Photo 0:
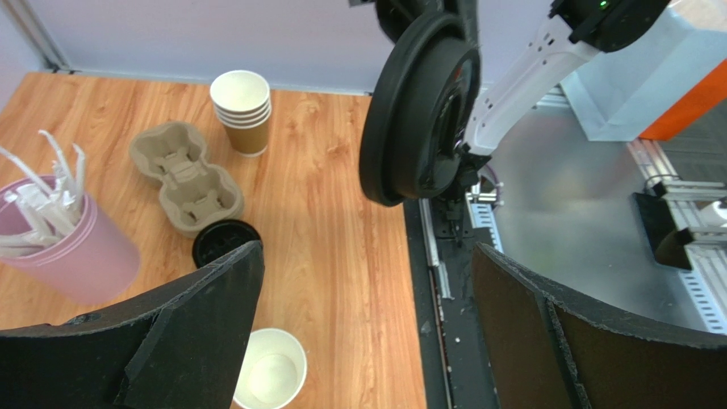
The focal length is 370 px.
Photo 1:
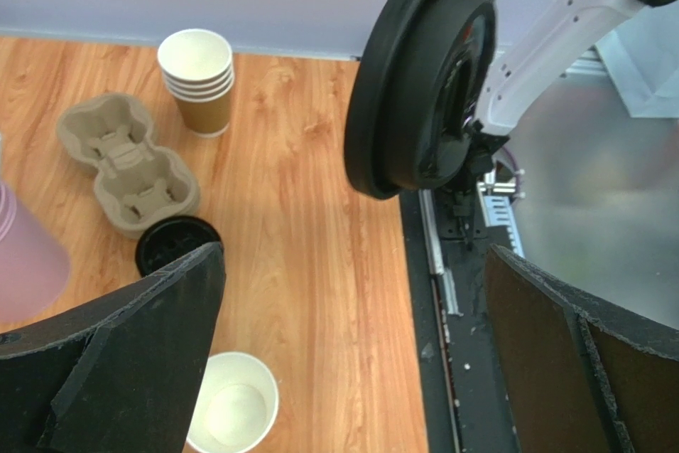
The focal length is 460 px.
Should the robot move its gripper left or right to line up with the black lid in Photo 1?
left
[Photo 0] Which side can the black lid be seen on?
left
